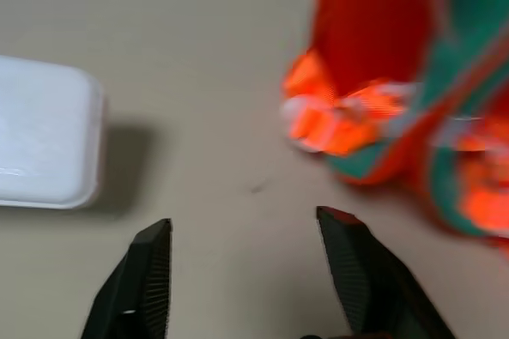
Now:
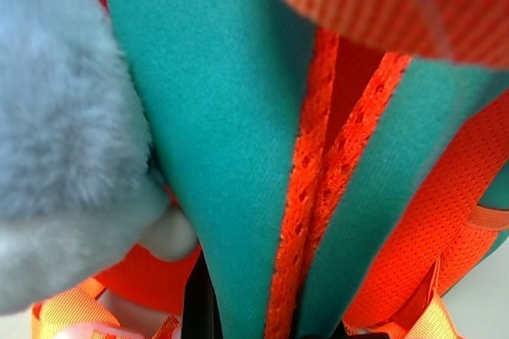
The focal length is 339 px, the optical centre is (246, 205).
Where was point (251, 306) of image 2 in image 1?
out of view
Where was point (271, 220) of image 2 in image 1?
out of view
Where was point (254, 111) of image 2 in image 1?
out of view
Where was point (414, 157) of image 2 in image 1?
out of view
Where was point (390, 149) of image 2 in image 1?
out of view
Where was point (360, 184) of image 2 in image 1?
out of view
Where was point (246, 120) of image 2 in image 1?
out of view
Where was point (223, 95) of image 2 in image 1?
out of view
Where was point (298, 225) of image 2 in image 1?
out of view
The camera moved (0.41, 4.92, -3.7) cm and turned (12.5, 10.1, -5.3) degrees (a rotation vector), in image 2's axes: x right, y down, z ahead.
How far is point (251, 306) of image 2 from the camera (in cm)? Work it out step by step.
In image 1: out of view, so can't triangulate
Estimated depth: about 8.0 cm
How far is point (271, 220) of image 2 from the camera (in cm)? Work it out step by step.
In image 1: out of view, so can't triangulate
Estimated depth: about 7.1 cm
